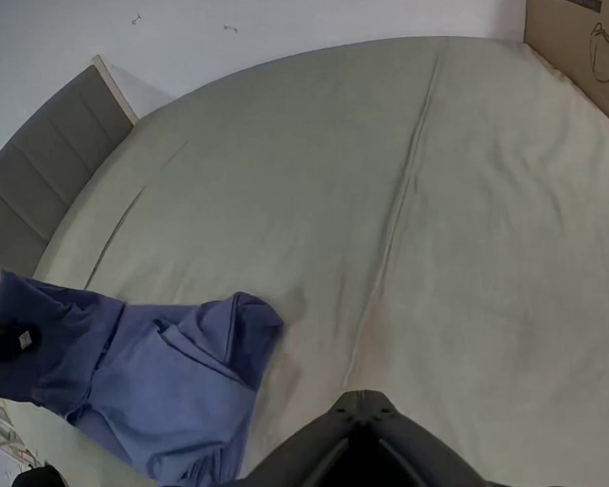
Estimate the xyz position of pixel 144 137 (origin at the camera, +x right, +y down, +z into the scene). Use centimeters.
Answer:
(-52.5, -34.7, 80.3)

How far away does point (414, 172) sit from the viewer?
300 millimetres

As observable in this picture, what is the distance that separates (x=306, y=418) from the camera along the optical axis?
0.599 ft

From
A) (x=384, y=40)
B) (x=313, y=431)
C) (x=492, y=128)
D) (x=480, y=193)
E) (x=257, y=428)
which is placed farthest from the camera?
(x=384, y=40)

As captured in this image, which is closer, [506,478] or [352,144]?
[506,478]

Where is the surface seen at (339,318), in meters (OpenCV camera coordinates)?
(0.027, 0.061, 0.224)

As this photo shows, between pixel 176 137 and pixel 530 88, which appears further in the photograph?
pixel 176 137

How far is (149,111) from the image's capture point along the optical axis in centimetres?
106.7

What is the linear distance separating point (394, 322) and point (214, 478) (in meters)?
0.19

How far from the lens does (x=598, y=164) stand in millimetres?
222

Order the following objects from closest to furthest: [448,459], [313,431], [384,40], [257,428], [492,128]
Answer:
[448,459] → [313,431] → [257,428] → [492,128] → [384,40]

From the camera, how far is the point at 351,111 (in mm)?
429

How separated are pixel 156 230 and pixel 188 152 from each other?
21.4 centimetres

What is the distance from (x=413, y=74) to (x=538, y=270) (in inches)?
18.39

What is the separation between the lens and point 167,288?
321 millimetres

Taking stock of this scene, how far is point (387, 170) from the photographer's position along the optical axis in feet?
1.03

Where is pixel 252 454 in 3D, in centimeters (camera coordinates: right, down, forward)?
(-4.8, 15.8, 17.5)

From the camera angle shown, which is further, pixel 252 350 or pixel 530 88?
pixel 530 88

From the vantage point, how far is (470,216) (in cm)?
24.0

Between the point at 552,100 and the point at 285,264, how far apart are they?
525 millimetres

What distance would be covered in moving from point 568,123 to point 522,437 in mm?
448

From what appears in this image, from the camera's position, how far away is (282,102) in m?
0.54

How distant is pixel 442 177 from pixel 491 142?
0.10 m
